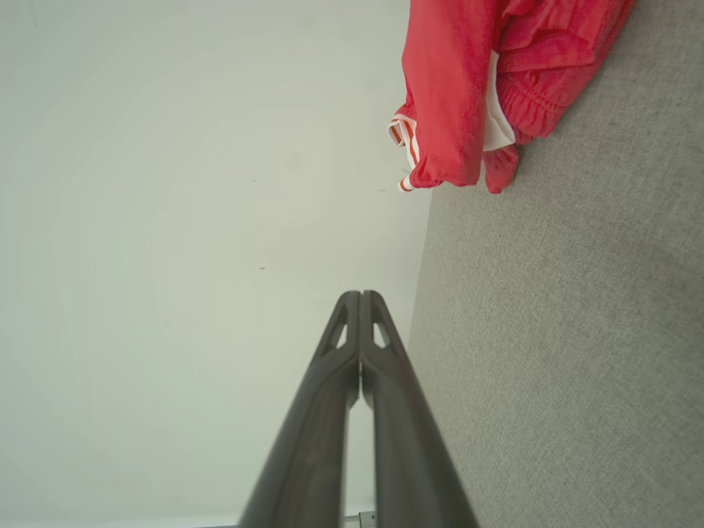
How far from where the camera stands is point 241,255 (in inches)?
24.22

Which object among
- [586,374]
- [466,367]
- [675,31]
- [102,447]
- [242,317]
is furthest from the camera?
[102,447]

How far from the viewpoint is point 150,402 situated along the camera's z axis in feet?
2.48

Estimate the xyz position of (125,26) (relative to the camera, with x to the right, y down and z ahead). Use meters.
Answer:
(-0.288, -0.301, 0.455)

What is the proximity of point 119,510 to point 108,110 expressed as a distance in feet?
3.38

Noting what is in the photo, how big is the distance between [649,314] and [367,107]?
46.3 centimetres

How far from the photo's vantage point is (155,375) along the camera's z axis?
0.72 m

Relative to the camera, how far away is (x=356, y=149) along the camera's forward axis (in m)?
0.54

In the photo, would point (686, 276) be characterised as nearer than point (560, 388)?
Yes

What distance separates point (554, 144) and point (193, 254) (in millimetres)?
565

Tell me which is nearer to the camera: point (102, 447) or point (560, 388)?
point (560, 388)

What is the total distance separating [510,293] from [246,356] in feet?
1.97

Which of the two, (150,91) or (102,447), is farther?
(102,447)

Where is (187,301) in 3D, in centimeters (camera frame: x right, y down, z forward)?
(-28.7, 6.5, 64.2)

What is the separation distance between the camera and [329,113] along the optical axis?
0.51 m

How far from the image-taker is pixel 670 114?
114 millimetres

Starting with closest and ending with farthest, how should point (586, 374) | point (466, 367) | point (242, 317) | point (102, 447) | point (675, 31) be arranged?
point (675, 31) < point (586, 374) < point (466, 367) < point (242, 317) < point (102, 447)

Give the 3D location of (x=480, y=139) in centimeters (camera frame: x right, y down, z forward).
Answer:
(6.2, -6.0, 16.9)

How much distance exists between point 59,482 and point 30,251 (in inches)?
27.19

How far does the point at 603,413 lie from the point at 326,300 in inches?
21.50

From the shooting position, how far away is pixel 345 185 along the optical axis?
1.858ft

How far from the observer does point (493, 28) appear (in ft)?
0.50

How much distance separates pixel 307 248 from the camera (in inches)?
24.39
